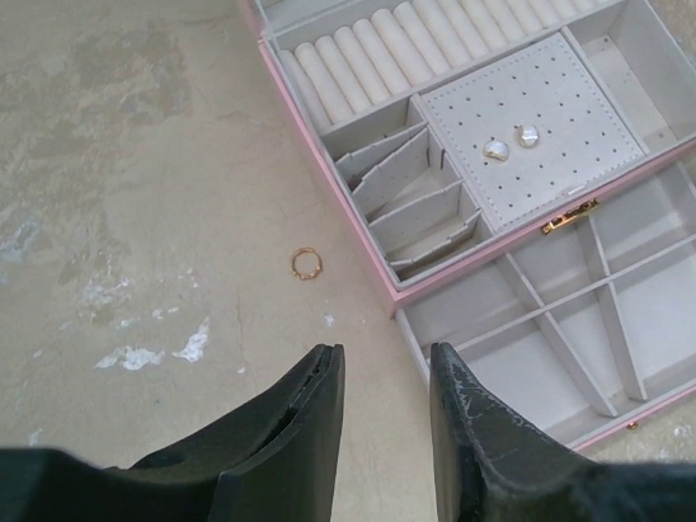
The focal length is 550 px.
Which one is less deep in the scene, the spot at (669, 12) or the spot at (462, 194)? spot at (462, 194)
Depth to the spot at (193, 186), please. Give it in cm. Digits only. 38.8
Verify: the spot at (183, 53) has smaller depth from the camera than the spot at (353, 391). no
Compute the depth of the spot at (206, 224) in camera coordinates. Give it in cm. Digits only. 38.2
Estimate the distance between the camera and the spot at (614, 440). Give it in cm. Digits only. 33.8
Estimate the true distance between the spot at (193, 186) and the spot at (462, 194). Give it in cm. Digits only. 19.0
